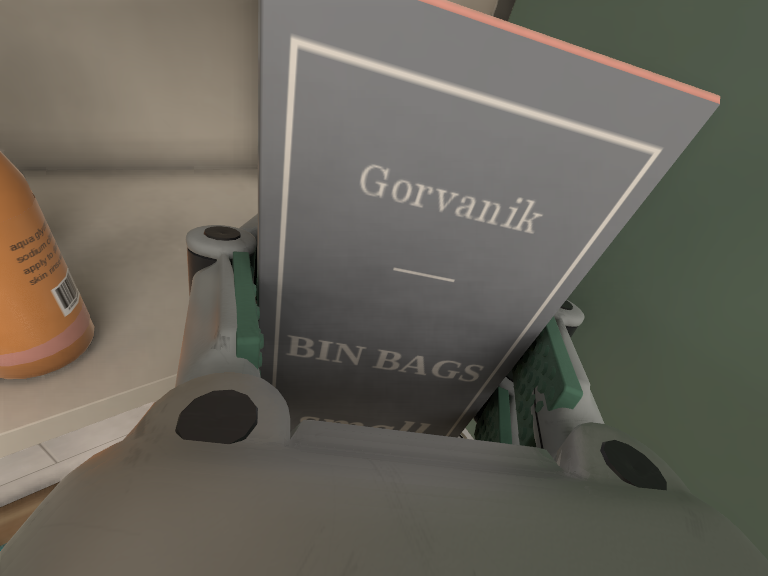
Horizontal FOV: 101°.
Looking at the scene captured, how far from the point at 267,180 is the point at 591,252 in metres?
0.064

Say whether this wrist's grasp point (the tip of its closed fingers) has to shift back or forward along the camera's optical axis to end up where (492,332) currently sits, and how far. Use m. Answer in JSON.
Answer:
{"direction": "back", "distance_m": 0.051}

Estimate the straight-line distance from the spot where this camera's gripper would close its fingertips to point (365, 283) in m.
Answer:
0.061

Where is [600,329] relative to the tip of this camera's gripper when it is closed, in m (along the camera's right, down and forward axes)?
(0.097, 0.017, 0.009)

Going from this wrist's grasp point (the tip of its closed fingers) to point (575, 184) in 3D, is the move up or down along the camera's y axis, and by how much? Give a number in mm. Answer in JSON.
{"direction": "up", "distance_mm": 19}

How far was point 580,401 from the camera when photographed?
0.202 ft

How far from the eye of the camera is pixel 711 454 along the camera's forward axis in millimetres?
115

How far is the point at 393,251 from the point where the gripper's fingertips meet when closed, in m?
0.067

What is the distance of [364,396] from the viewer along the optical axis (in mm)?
94

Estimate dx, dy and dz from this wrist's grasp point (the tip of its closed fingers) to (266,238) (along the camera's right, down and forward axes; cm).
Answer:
(-2.1, -1.1, -6.8)

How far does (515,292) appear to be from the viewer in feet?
0.230

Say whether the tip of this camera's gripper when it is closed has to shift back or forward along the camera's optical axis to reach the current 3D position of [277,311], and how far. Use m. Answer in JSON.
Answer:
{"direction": "back", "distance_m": 0.056}

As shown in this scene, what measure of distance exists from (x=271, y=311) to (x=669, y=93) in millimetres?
81

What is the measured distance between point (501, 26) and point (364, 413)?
0.097 m

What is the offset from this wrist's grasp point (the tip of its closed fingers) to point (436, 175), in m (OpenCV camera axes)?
(0.011, -0.020, -0.075)

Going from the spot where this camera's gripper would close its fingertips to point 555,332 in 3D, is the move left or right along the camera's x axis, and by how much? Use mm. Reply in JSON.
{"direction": "right", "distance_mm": 45}

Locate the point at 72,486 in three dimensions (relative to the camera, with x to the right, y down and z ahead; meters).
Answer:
(-0.027, 0.017, 0.027)

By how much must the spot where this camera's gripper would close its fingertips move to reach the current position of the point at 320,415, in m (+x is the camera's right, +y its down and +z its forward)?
(-0.018, 0.040, -0.029)

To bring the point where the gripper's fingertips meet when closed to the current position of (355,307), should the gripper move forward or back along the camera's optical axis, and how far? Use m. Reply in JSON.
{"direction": "back", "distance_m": 0.057}

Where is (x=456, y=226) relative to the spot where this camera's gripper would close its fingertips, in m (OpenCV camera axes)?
(0.016, -0.013, -0.069)
